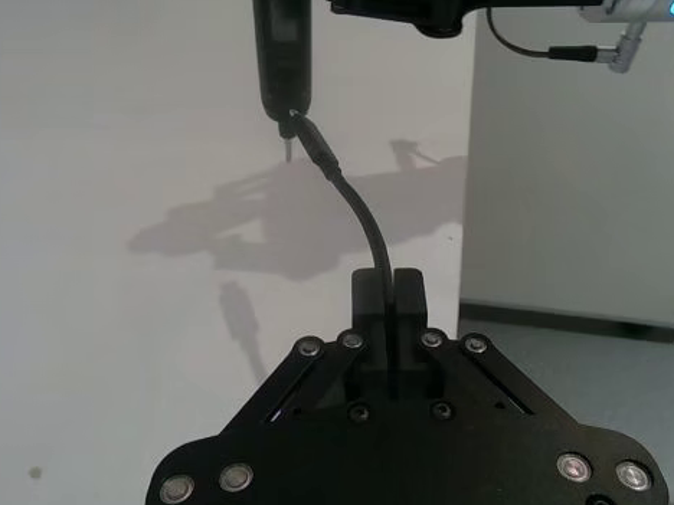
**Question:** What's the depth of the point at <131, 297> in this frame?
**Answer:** 0.329 m

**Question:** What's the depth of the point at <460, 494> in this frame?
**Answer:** 0.098 m

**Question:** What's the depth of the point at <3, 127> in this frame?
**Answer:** 0.448 m

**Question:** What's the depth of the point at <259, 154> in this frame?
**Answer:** 0.408 m

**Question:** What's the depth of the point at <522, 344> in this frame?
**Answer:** 1.427 m

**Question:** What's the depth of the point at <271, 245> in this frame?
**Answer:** 0.348 m

